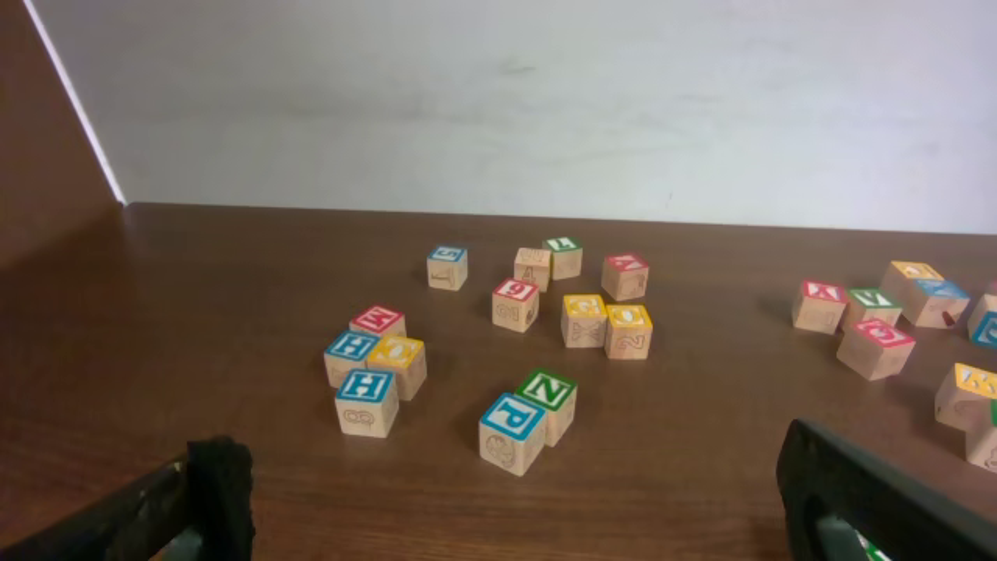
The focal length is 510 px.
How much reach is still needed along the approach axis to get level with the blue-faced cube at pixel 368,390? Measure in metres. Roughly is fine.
Estimated 0.18 metres.
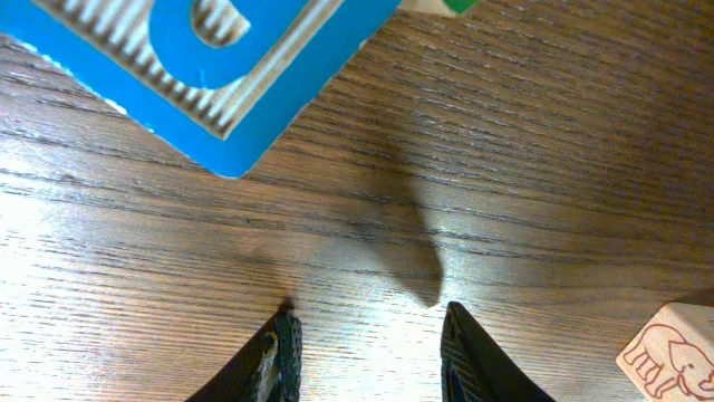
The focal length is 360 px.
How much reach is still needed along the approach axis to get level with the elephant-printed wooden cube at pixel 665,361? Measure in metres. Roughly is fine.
Estimated 0.01 metres.
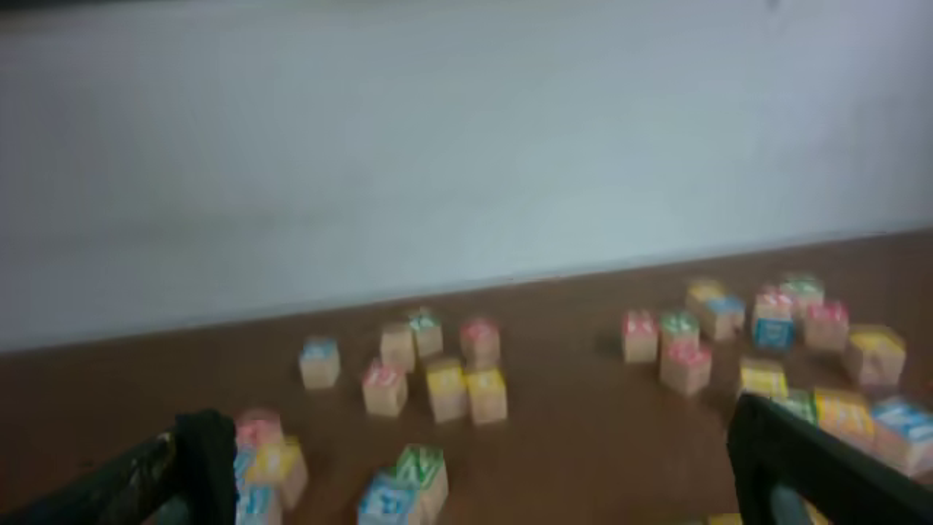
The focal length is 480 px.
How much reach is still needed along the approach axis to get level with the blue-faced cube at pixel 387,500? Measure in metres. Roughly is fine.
Estimated 0.13 metres.
